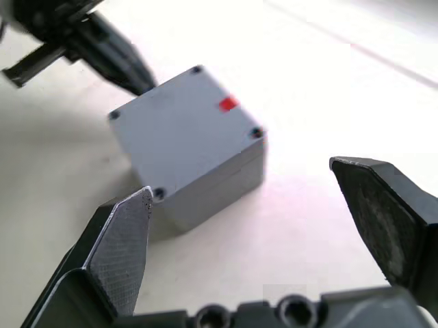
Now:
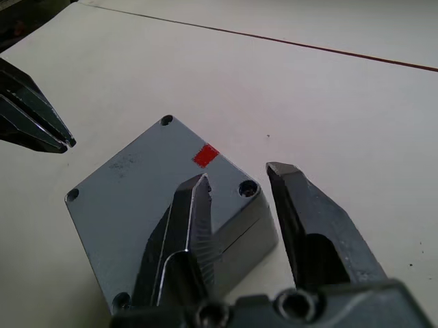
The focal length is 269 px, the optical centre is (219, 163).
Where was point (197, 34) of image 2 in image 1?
out of view
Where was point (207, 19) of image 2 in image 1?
out of view
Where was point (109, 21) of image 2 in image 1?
out of view
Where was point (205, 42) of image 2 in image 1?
out of view
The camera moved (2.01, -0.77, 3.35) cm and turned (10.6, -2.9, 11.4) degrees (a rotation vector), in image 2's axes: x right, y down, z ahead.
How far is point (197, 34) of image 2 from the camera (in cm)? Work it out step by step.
Match in image 1: out of view, so can't triangulate
Depth by eye: about 30.6 cm
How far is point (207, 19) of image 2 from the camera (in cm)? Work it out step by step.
Match in image 1: out of view, so can't triangulate
Depth by eye: about 32.4 cm
